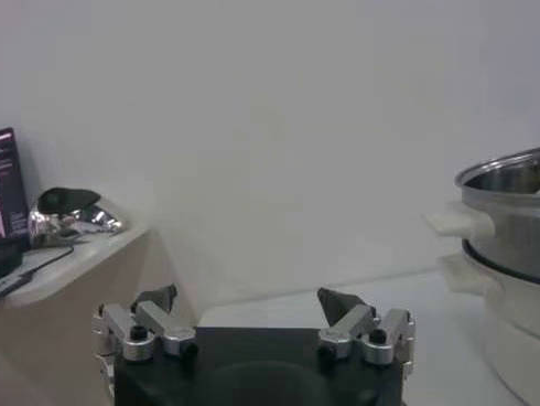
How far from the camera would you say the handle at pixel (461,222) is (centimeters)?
32.4 cm
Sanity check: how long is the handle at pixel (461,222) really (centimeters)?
6.3 cm
